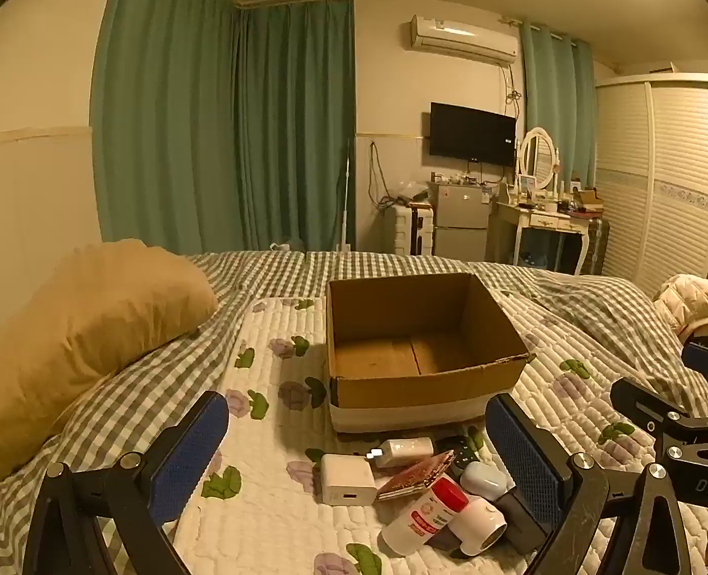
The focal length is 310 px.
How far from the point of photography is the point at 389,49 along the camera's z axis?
1.931 m

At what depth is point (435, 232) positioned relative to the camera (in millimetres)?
2081

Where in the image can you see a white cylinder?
(480, 525)

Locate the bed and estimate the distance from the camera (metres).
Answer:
(278,531), 0.186 metres

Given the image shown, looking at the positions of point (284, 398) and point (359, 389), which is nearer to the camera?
point (359, 389)

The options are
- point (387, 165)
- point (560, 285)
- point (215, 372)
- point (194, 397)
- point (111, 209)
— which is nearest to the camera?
point (194, 397)

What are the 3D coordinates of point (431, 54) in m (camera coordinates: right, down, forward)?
(0.608, -1.881, 1.920)

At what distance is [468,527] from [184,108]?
1.889 meters

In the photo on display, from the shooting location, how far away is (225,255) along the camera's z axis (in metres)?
0.778

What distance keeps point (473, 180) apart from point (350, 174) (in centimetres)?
93.1

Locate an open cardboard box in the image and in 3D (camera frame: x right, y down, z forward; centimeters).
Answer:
[419,365], at (9.7, 11.3, 43.9)

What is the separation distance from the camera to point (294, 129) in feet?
7.227

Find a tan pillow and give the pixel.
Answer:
(86, 334)

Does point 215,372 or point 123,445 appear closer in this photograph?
point 123,445

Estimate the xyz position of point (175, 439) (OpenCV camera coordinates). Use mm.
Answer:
(-51, 42, 70)

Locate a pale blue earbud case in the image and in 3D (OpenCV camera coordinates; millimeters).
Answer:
[484,481], at (127, 186, 239)

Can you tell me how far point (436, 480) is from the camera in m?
0.227

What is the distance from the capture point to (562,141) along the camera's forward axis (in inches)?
81.38

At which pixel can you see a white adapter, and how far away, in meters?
[405,451], 0.285 meters

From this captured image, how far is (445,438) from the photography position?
12.85 inches

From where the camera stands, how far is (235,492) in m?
0.202

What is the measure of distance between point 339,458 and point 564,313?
0.444 meters

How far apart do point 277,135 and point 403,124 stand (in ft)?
3.235
